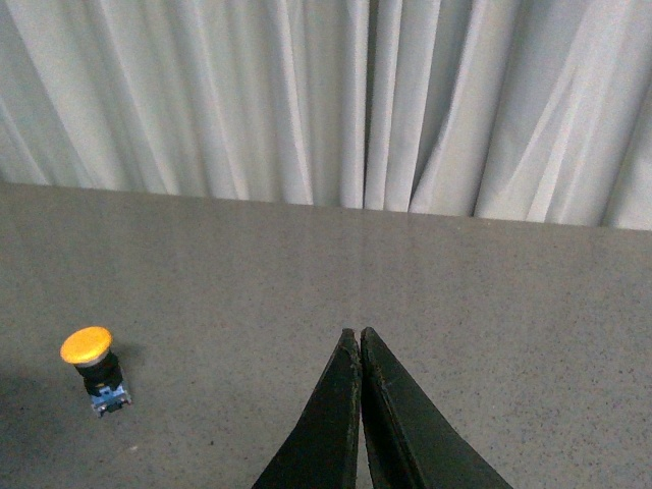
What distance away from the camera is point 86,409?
14.41 inches

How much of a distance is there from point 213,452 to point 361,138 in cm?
46.6

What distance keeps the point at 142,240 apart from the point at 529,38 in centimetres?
59.5

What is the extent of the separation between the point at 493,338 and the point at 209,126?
523 mm

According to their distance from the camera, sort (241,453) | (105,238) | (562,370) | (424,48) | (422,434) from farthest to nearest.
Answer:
(105,238), (424,48), (562,370), (241,453), (422,434)

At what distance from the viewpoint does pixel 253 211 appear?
2.280 feet

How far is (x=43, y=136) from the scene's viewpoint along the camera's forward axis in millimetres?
754

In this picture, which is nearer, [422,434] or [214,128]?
[422,434]

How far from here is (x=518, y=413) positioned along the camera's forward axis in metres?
0.35

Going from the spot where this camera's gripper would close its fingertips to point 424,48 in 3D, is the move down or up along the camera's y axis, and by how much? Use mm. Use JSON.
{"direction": "up", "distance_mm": 274}

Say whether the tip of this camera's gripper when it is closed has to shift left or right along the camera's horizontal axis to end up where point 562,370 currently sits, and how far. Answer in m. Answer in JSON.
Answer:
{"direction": "right", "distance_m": 0.221}

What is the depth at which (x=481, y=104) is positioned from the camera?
1.824 ft

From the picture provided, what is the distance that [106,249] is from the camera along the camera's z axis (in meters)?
0.60

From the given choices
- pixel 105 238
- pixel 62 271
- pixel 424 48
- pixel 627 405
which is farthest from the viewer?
pixel 105 238

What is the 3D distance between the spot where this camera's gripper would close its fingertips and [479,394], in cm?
31.9

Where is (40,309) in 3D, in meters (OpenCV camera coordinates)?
(-0.346, 0.072, 0.486)

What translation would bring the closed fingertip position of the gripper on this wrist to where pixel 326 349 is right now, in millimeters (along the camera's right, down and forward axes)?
(-8, 82, 321)

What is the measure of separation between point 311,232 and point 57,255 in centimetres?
37.2

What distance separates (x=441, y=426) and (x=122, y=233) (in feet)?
2.19

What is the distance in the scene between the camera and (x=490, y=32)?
0.50 metres

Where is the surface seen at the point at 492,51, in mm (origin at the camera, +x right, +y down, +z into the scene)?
(212, -252, 512)

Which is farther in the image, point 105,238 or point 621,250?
point 105,238

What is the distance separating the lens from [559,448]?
1.059 feet

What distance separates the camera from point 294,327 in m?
0.45

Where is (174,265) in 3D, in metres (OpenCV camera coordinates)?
(-0.210, 0.022, 0.560)

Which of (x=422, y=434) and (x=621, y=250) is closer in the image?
(x=422, y=434)

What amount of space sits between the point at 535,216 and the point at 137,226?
63.0cm
